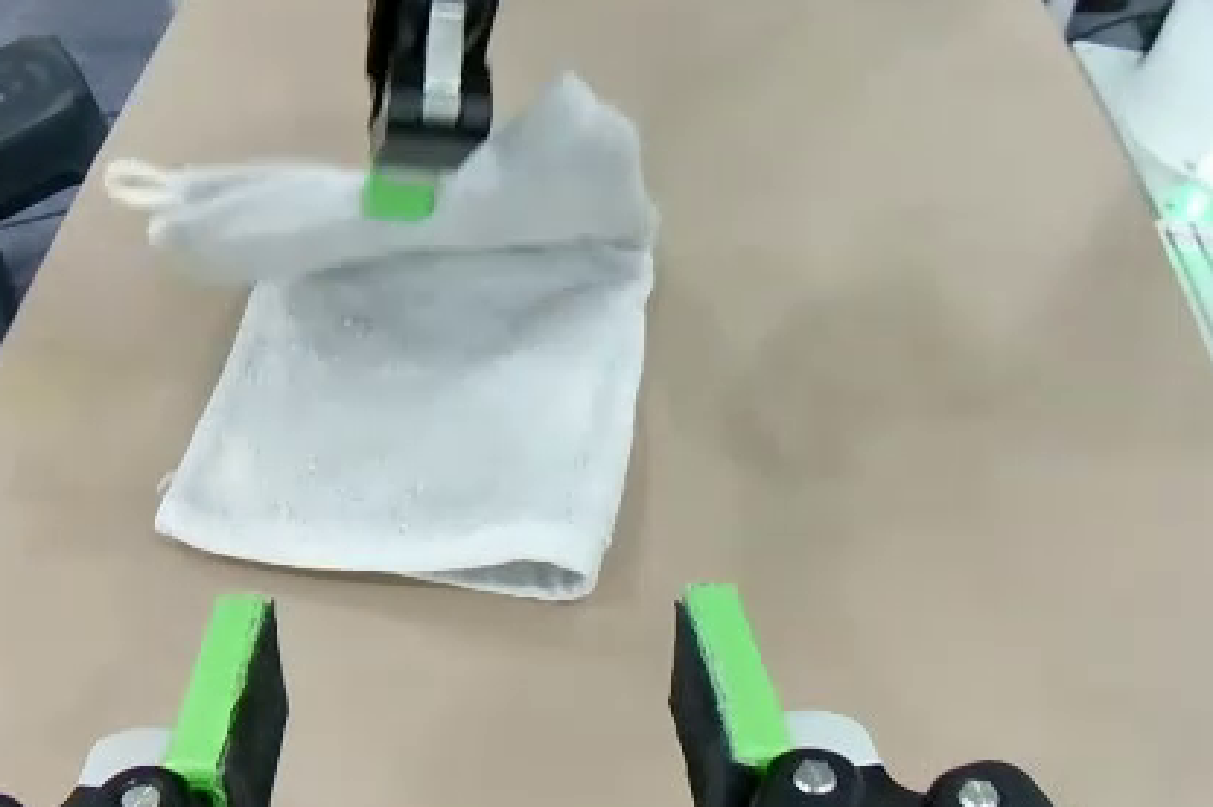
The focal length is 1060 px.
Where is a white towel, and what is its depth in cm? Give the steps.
Position in the image: (418, 412)
Opposite edges: (218, 388), (642, 327)
Apparent size = sqrt((642 - 218)**2 + (388 - 327)**2) = 428 px
Actual size ~ 18.9 cm
Distance from the camera = focal length * actual size / apparent size = 1060 * 18.9 / 428 = 46.8 cm
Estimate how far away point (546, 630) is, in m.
0.378
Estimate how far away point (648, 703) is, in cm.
35.7
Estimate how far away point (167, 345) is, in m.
0.473
